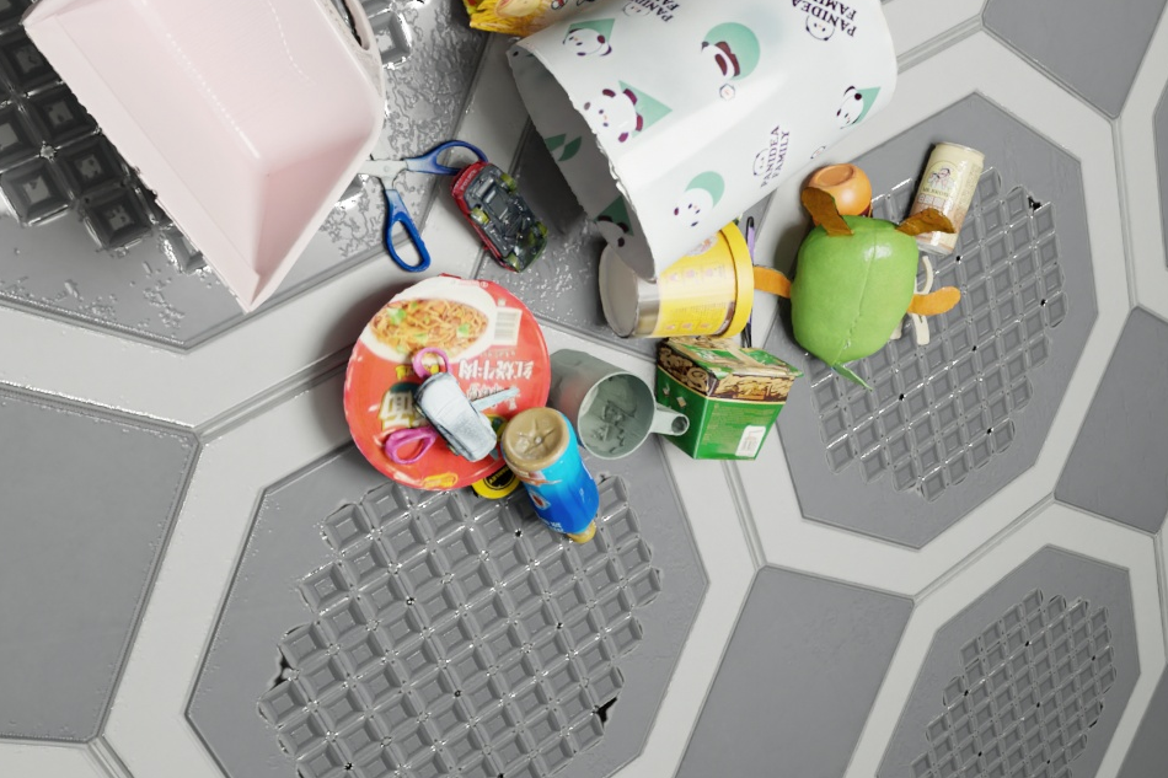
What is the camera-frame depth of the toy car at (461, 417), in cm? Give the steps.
Edges: (427, 379), (488, 456)
Actual span across the line of sight ≈ 8.3 cm
Apparent span = sqrt((488 - 427)^2 + (456 - 379)^2) = 98 px
Focal length ≈ 1130 px
Depth = focal length * actual span / apparent span = 1130 * 8.3 / 98 = 95.7 cm
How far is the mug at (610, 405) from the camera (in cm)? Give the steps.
Edges: (566, 349), (671, 437)
Actual span across the line of sight ≈ 13.0 cm
Apparent span = sqrt((671 - 566)^2 + (437 - 349)^2) = 137 px
Depth = focal length * actual span / apparent span = 1130 * 13.0 / 137 = 107.2 cm
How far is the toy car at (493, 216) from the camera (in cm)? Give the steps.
Edges: (465, 166), (532, 262)
Actual span across the line of sight ≈ 10.3 cm
Apparent span = sqrt((532 - 465)^2 + (262 - 166)^2) = 117 px
Depth = focal length * actual span / apparent span = 1130 * 10.3 / 117 = 99.5 cm
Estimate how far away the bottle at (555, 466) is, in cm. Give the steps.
Edges: (525, 410), (580, 542)
Actual span across the line of sight ≈ 13.4 cm
Apparent span = sqrt((580 - 525)^2 + (542 - 410)^2) = 143 px
Depth = focal length * actual span / apparent span = 1130 * 13.4 / 143 = 105.9 cm
